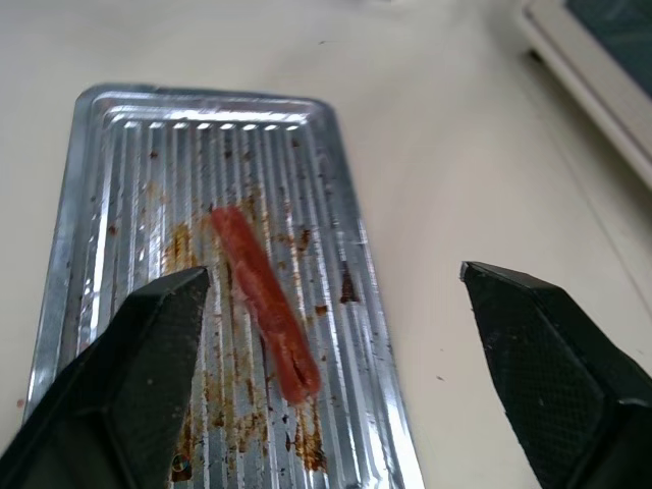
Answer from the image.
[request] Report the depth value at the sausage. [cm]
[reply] 17.7 centimeters
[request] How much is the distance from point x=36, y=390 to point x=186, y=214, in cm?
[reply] 9.4 centimeters
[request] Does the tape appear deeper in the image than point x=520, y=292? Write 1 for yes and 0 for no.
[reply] not in this picture
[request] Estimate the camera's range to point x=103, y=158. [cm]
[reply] 19.8 centimeters
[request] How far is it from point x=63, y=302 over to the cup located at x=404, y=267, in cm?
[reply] can't see any cup
